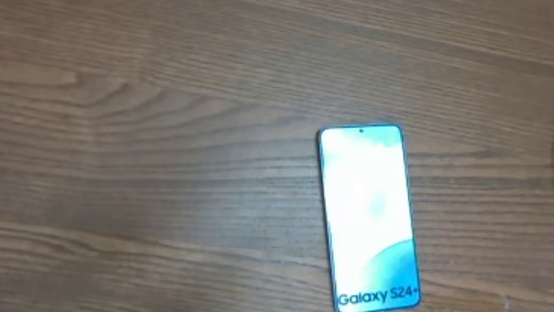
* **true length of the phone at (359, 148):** 16 centimetres
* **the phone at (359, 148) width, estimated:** 8 centimetres
